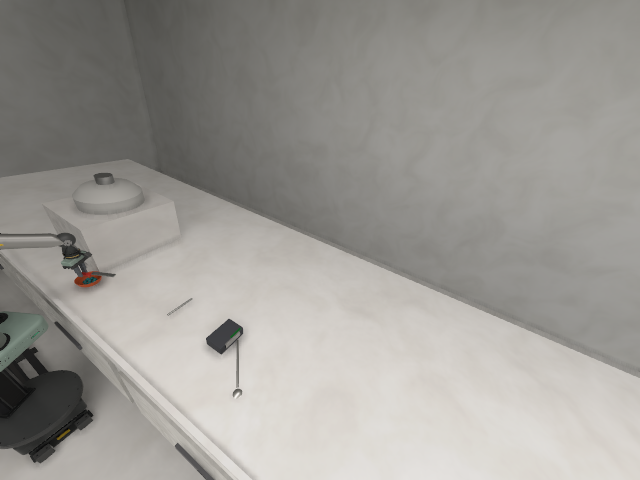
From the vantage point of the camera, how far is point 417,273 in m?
3.386

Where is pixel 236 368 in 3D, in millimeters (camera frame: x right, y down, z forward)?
(-421, 647, 1219)

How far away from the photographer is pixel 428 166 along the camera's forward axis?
2.758 m

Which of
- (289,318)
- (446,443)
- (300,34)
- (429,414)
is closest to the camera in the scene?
(446,443)

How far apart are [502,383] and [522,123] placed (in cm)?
223.6

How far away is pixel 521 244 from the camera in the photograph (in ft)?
8.631

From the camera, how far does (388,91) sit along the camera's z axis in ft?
8.674

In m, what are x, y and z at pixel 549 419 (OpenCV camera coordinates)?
(1.159, 0.906, 1.222)

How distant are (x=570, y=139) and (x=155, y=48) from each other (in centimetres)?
575.8

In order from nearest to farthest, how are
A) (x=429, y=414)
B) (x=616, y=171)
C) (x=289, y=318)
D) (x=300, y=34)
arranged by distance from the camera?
(x=429, y=414), (x=289, y=318), (x=616, y=171), (x=300, y=34)

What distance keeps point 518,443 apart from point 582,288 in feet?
7.713

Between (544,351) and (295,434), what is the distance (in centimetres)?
166.3

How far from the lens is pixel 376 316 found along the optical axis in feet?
5.347

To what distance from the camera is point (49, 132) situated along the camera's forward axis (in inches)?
147.78

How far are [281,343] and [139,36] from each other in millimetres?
5609

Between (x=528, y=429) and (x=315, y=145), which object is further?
(x=315, y=145)

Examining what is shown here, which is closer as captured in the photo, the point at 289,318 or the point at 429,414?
the point at 429,414

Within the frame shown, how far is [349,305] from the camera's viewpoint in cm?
167.9

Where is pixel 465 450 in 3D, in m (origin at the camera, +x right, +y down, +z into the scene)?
(0.639, 0.924, 1.063)

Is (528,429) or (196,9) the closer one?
(528,429)

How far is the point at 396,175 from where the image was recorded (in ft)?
9.751

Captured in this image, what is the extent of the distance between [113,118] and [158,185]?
284.4 centimetres

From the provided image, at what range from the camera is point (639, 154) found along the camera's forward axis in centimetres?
196.7
